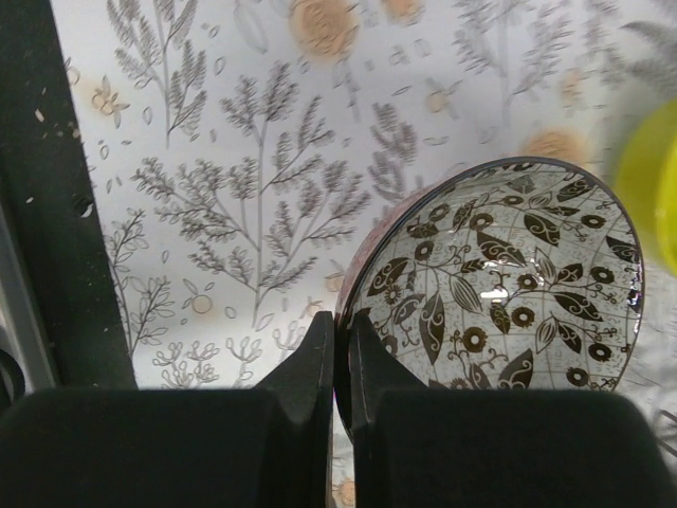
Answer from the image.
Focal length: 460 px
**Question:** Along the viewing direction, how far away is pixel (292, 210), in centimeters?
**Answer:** 21.6 centimeters

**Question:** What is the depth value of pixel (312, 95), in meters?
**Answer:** 0.207 meters

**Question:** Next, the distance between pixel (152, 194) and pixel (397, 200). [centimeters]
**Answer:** 11.3 centimeters

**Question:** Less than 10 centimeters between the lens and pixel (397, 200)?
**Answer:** No

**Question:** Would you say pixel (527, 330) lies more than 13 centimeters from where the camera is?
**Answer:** Yes

